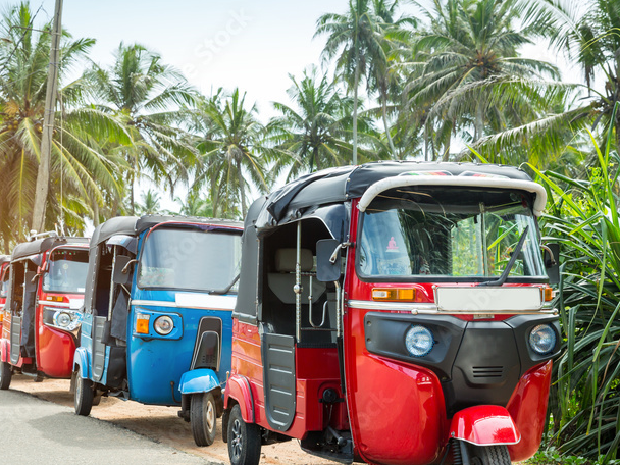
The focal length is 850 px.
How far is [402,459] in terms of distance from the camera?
5.88 meters

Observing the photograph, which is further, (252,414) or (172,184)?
(172,184)

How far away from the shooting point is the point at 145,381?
32.5 feet

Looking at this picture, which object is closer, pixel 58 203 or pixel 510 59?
pixel 58 203

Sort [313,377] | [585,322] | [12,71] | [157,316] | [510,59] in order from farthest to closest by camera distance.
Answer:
1. [510,59]
2. [12,71]
3. [157,316]
4. [585,322]
5. [313,377]

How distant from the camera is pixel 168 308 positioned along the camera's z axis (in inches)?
394

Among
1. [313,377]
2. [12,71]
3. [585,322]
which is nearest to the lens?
[313,377]

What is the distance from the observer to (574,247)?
8.41 metres

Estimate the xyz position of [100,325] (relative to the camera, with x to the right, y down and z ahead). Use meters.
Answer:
(-2.72, 1.21, 10.91)

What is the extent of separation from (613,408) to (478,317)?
2668 mm

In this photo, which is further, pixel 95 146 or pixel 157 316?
pixel 95 146

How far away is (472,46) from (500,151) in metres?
11.7

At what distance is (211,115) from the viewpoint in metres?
46.7

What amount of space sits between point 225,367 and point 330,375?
2861 mm

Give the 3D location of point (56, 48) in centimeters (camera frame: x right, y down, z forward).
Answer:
(-612, -444, 2047)

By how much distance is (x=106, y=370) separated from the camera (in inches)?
410

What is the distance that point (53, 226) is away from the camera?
31.6m

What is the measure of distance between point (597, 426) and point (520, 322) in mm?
2569

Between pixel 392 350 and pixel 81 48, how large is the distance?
2513 centimetres

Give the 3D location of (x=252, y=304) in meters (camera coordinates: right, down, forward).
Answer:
(-0.52, 0.65, 7.71)

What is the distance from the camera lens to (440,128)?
3992 centimetres

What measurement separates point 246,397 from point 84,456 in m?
1.79

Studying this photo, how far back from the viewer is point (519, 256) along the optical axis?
251 inches
